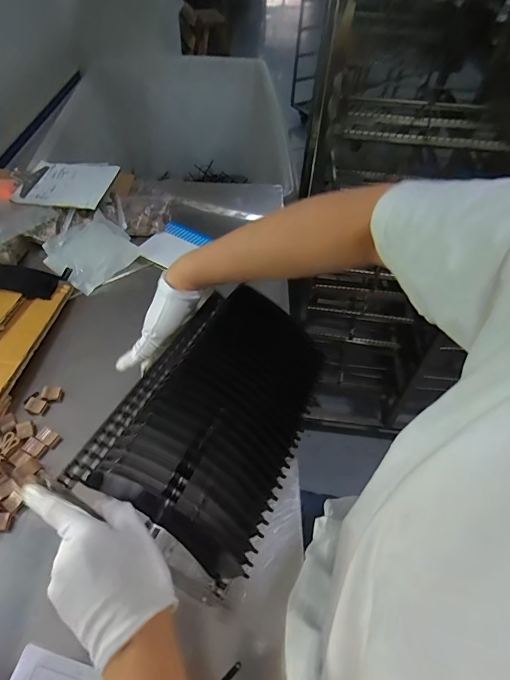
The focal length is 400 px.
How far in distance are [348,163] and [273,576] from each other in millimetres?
1051

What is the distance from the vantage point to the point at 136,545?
32.1 cm

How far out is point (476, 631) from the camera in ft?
0.61

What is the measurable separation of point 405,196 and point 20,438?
575mm

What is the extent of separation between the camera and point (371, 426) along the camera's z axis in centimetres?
141.1

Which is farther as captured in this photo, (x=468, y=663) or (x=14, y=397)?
(x=14, y=397)

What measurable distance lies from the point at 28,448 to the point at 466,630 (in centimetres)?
55.7

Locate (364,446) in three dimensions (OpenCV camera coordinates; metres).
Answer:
(0.405, 0.391, 1.482)

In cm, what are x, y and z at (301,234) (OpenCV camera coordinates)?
(4.7, -10.8, 40.6)

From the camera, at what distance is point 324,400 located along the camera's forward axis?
1537 millimetres

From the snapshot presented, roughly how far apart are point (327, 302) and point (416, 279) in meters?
0.95

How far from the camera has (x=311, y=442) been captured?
148.5 centimetres

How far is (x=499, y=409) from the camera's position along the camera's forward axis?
23.8 cm

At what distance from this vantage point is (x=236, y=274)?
449mm

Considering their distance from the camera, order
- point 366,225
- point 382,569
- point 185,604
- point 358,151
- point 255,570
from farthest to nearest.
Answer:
point 358,151 > point 255,570 > point 185,604 > point 366,225 > point 382,569

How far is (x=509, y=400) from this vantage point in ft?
0.77

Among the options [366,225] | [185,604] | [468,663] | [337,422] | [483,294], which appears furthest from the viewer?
[337,422]

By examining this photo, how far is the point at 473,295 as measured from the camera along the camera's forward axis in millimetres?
290

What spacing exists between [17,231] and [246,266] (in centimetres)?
63.2

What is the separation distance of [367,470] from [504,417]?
53.58 inches

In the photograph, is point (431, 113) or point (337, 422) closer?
point (431, 113)

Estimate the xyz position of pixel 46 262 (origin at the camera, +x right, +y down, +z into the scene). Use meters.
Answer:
(-0.425, -0.158, 0.806)

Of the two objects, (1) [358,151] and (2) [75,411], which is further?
(1) [358,151]
